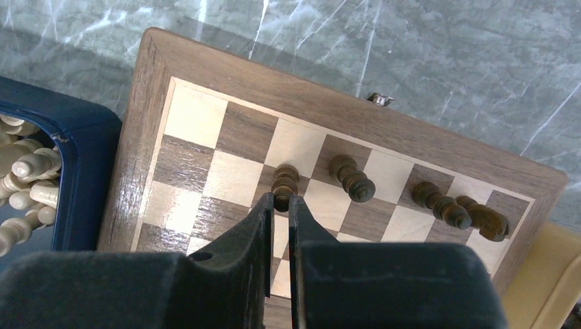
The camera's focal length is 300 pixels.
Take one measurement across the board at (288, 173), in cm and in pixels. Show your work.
Actual size ≈ 28.5 cm
Opposite edges: (121, 138), (537, 227)
Size in pixels = √((537 - 121)² + (227 - 138)²) = 425 px
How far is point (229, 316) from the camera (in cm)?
5.6
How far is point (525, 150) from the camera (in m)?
0.223
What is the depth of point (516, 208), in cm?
20.6
